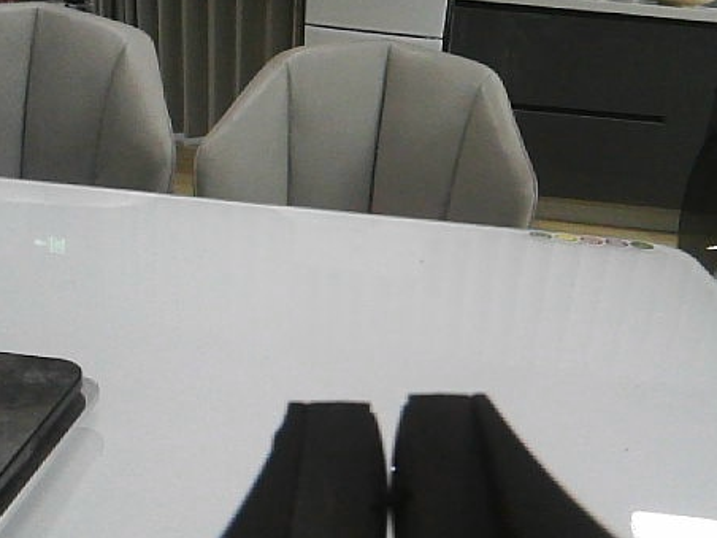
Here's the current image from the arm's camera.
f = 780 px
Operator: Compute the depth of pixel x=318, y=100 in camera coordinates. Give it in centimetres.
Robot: 115.5 cm
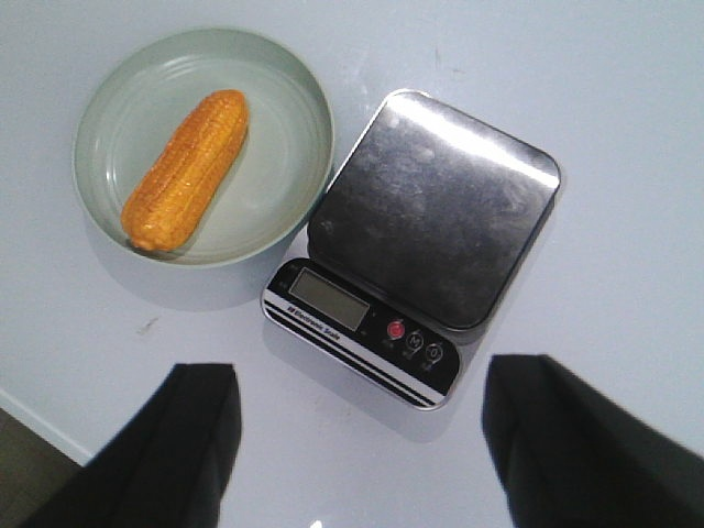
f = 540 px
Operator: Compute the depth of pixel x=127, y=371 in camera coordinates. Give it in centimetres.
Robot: 38.7 cm
